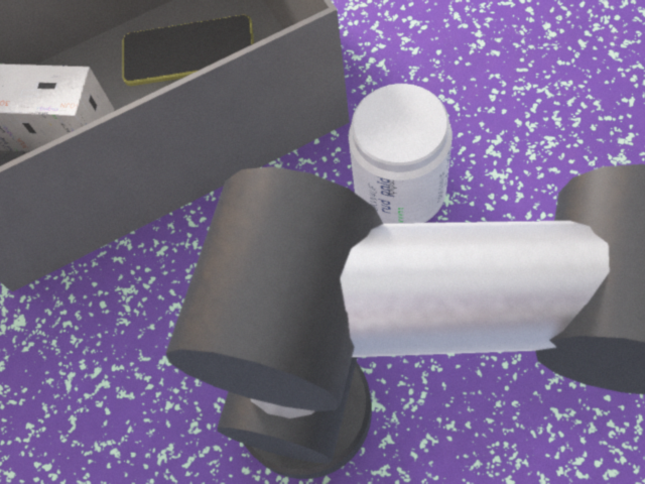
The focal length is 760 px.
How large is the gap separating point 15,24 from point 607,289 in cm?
68.5

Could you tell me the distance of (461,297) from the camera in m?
0.37

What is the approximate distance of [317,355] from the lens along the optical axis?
0.35m

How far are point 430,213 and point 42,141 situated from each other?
16.02 inches

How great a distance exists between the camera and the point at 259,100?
689 mm

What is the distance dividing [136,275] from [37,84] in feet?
0.71

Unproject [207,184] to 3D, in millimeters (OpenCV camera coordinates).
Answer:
(-115, -58, 758)

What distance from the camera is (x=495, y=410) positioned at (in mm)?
656

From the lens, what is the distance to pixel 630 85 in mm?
780

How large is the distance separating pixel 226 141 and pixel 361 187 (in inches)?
5.34

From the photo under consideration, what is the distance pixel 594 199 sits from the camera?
405 mm

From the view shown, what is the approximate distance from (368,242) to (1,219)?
0.41 metres

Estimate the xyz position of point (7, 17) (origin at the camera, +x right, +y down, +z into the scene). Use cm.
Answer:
(-33.1, -23.6, 79.5)

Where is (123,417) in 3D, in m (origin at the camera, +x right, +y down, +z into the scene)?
(-0.180, 0.159, 0.683)

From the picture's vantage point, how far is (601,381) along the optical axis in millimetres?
428

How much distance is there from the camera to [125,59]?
33.17 inches

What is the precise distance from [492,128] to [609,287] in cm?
42.2

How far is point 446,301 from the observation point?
370mm
